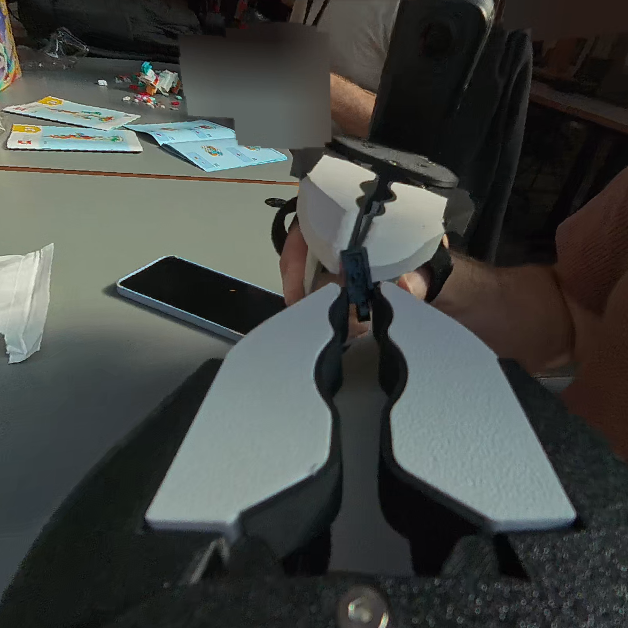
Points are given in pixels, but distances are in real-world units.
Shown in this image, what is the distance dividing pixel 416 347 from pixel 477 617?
0.057m

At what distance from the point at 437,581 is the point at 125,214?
0.575m

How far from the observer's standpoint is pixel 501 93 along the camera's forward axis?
998mm

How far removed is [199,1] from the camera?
4107mm

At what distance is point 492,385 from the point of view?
0.084m

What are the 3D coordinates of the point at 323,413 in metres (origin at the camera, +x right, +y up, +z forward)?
(0.002, -0.019, 0.082)

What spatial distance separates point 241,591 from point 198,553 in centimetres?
1.1

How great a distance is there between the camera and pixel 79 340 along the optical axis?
36.7 cm

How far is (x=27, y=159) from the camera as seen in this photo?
2.130 feet

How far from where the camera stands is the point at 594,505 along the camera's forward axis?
6.0cm

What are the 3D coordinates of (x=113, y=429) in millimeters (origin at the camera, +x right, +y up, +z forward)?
(-128, -76, 300)

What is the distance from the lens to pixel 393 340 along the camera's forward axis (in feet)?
0.326

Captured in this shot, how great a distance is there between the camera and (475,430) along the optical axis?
0.245 ft

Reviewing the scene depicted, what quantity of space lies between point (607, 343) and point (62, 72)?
128.1 cm

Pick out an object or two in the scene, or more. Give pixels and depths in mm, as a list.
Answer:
- grey table (18, 442): 287 mm
